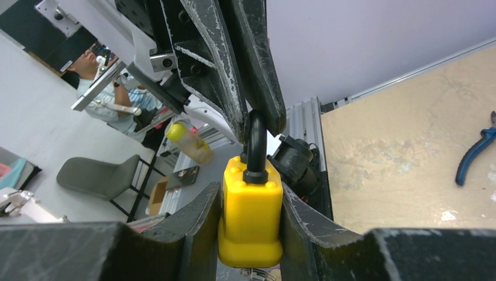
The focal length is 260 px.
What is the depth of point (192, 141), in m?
0.825
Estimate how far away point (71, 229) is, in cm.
3.4
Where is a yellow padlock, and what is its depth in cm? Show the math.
Position in the image: (250, 247)
Edges: (223, 211), (280, 212)
Span in pixels = sqrt((280 - 223)^2 + (212 - 211)^2) = 57 px
Real span ≈ 2.3 cm
Depth = focal length * real span / span in pixels = 260 * 2.3 / 57 = 10.5 cm
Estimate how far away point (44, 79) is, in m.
2.318
